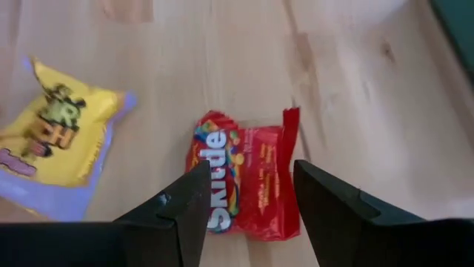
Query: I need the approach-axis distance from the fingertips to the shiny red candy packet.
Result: 2.1 cm
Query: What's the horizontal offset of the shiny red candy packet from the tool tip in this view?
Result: 0.4 cm left
